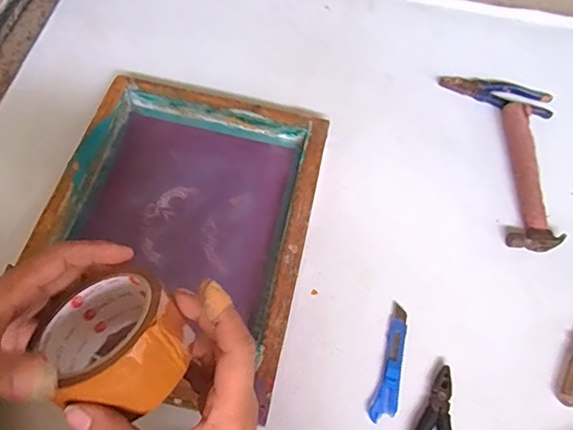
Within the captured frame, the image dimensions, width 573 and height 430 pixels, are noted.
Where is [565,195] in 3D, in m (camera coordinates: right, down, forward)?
(0.446, -0.031, 0.748)

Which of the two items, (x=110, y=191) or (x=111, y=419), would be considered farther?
(x=110, y=191)

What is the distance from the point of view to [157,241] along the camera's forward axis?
0.665 metres

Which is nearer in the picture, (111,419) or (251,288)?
(111,419)

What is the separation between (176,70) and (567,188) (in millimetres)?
682

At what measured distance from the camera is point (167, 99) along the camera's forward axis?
2.485ft

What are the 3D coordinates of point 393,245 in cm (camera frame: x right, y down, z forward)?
(15.9, 4.5, 69.5)

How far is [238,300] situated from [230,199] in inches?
6.30

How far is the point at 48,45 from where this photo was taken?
80.9cm

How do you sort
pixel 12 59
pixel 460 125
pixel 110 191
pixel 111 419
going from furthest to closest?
pixel 12 59, pixel 460 125, pixel 110 191, pixel 111 419

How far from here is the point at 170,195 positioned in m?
0.704

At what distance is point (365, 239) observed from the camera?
701 mm

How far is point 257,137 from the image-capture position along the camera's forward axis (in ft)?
2.525

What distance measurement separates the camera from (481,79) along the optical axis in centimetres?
82.3

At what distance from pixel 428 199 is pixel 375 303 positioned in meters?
0.188

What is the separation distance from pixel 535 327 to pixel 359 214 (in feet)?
0.950

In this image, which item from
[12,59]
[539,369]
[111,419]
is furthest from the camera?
[12,59]

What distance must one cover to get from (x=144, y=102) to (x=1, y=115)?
229 millimetres

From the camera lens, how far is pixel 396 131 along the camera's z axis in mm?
780

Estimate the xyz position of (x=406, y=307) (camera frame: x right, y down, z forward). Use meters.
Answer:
(0.167, 0.129, 0.651)

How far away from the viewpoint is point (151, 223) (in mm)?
680

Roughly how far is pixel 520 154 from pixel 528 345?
298 mm

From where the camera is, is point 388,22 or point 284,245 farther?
point 388,22
